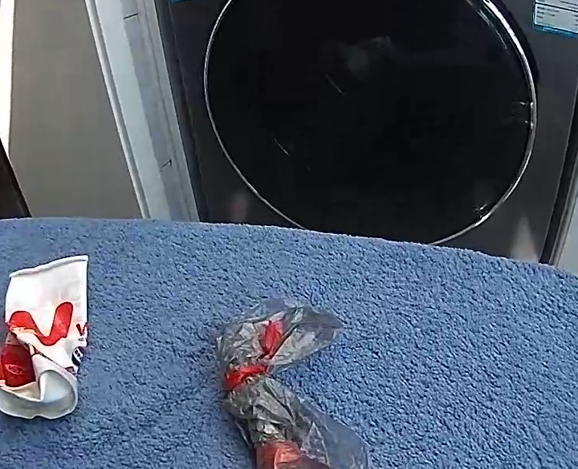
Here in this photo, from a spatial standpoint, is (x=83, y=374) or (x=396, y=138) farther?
(x=396, y=138)

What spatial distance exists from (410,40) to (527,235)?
34.6cm

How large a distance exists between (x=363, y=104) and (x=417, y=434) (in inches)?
21.49

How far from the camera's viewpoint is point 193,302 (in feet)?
1.004

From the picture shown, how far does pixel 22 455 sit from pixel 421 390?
21.4 cm

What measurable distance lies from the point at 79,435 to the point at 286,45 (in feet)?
1.932

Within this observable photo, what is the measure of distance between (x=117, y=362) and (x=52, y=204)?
793 millimetres

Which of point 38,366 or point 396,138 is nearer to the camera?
point 38,366

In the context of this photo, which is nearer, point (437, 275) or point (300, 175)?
point (437, 275)

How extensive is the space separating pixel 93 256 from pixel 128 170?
0.499 m

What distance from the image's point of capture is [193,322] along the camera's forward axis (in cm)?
28.4

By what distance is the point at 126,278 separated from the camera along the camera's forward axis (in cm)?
33.2

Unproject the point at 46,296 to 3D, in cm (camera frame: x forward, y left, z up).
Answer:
(29.3, 15.7, -3.4)

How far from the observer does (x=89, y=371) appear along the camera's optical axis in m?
0.264

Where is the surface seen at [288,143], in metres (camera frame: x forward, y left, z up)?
(0.757, 0.000, 0.143)

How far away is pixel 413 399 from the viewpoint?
230 millimetres

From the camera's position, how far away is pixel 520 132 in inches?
24.07

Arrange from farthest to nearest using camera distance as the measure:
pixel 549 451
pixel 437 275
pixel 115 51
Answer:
pixel 115 51
pixel 437 275
pixel 549 451

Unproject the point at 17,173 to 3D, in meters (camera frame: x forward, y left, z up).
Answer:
(0.927, 0.559, 0.158)

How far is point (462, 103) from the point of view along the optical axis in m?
0.623

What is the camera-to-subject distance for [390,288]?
301 millimetres

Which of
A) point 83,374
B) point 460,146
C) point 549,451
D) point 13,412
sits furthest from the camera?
point 460,146

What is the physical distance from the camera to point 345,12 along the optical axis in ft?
2.005
